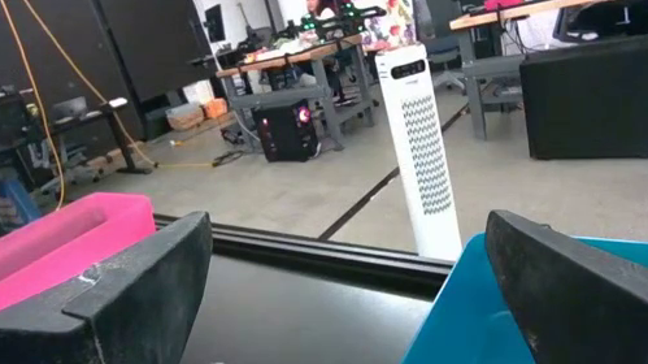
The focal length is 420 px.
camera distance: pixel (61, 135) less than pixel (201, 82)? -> Yes
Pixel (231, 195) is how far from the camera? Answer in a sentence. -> It's roughly 3.21 metres from the lens.
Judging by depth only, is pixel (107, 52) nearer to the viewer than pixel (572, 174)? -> No
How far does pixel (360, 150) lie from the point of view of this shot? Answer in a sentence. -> Pixel (360, 150) sits about 3.43 metres away.
